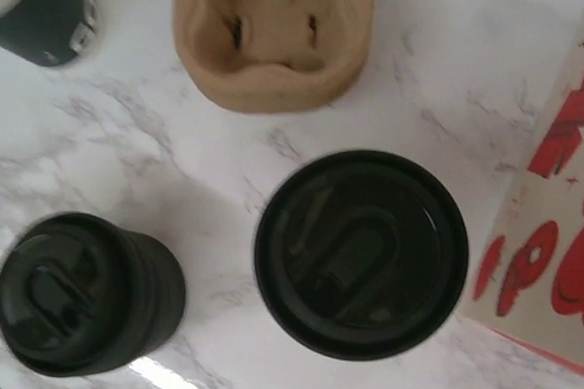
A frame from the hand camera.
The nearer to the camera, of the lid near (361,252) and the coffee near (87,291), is the lid.
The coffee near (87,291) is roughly 4.3 inches across.
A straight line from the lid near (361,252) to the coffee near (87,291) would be 5.3 inches long.
